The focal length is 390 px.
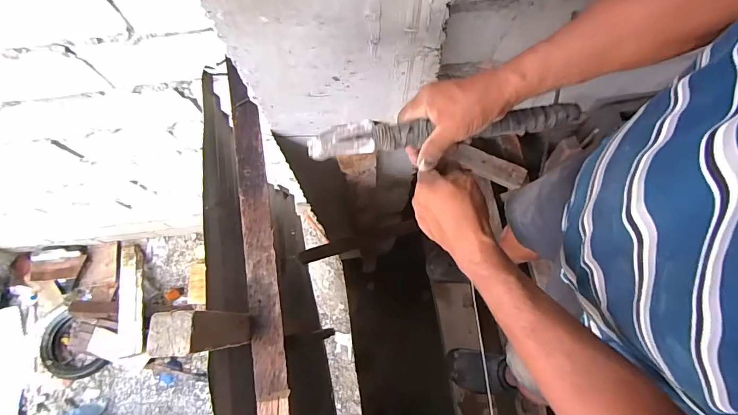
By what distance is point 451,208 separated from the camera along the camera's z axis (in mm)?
409

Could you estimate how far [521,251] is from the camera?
97.3cm

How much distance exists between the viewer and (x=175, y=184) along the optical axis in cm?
197.2

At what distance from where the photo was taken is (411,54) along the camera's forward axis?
0.558 metres

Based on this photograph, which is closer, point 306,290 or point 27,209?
point 306,290

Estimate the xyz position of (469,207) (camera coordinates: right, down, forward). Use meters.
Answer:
(0.104, 0.000, 0.404)

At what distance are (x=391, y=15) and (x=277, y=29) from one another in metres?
0.141

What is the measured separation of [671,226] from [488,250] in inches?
5.60

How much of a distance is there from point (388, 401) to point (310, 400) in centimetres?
44.2

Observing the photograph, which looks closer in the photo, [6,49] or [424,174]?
[424,174]

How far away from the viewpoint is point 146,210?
2250mm

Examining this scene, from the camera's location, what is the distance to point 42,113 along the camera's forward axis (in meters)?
1.300

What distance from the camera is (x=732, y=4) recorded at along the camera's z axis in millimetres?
316

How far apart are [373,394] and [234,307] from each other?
1.555 m

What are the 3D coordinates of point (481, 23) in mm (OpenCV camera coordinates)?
(246, -404, 857)

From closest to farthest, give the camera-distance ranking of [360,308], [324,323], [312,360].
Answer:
[312,360], [360,308], [324,323]

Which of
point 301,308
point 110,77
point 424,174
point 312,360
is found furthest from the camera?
point 312,360

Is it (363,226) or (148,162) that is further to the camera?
(148,162)

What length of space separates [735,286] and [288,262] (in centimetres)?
136.8

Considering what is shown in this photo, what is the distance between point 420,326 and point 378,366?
12.37 inches

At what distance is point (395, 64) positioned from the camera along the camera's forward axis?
57.3 centimetres

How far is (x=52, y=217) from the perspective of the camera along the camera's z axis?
2.146 meters

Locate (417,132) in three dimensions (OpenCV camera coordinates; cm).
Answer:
(5.6, -8.5, 44.7)
